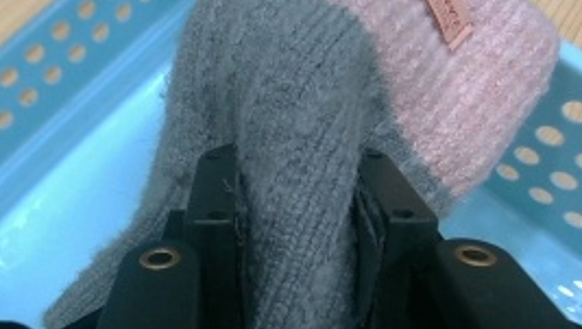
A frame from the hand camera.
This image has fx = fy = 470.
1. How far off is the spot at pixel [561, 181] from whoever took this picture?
17.4 centimeters
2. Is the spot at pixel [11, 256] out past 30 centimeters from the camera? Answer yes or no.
no
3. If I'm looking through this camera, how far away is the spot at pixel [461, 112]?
10.5 centimeters
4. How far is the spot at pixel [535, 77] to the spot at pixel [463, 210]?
11.0 centimeters
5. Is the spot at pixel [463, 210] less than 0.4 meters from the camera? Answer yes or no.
yes
